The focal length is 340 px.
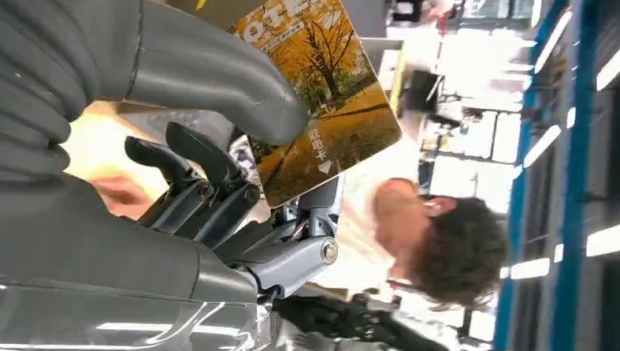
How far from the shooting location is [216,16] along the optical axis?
0.39 metres

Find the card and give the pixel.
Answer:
[326, 93]

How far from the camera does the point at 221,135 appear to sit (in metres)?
0.67

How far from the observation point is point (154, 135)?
1.694 feet

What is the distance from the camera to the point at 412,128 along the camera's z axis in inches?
121.10

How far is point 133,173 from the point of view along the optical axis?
51.5 cm
